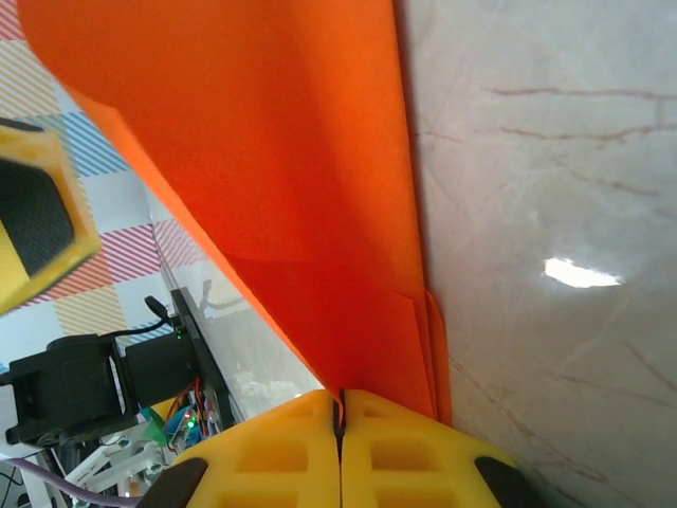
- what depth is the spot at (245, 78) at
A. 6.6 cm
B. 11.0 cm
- A
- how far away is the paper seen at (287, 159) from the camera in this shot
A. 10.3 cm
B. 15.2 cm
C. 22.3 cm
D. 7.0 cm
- D
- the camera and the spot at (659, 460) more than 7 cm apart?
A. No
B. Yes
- A
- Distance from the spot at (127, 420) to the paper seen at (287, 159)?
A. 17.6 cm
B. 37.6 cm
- B
